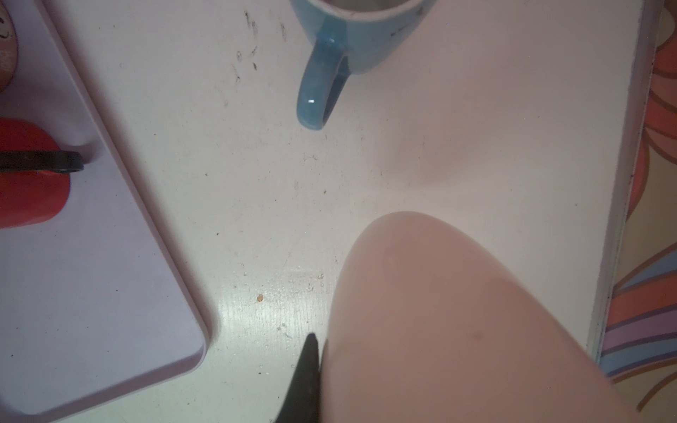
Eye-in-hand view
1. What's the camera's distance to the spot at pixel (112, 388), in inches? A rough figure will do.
10 inches
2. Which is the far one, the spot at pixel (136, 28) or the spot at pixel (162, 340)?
The spot at pixel (162, 340)
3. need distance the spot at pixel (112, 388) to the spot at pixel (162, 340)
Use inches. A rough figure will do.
3 inches
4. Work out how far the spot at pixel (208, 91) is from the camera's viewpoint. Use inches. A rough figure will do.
8 inches
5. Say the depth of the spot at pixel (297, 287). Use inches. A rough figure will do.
9 inches
